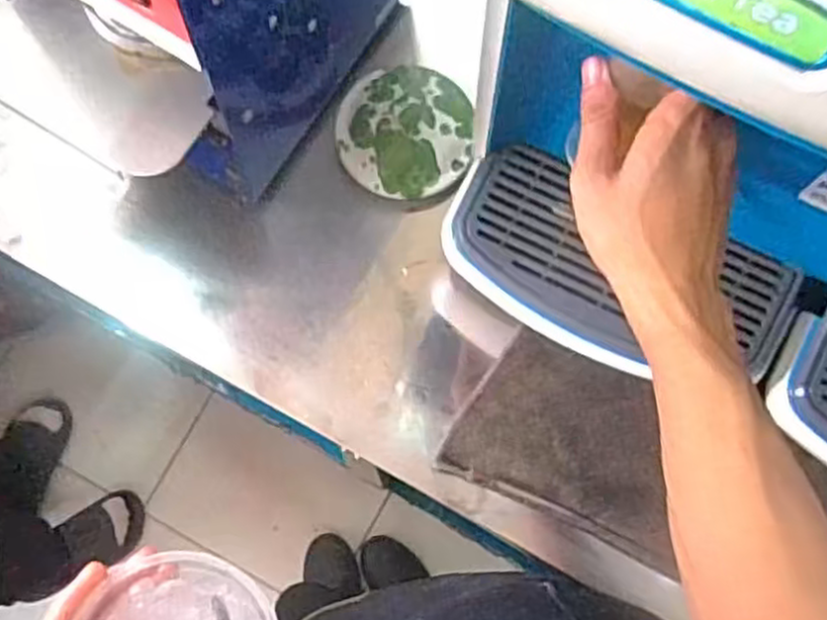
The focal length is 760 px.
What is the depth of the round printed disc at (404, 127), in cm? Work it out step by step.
Opposite edges: (405, 64), (405, 206)
Real size ≈ 12.0 cm
Size in the image = 206 − 64 = 142 px
Depth = focal length × real size ÷ size in the image = 760 × 12.0 ÷ 142 = 64.2 cm
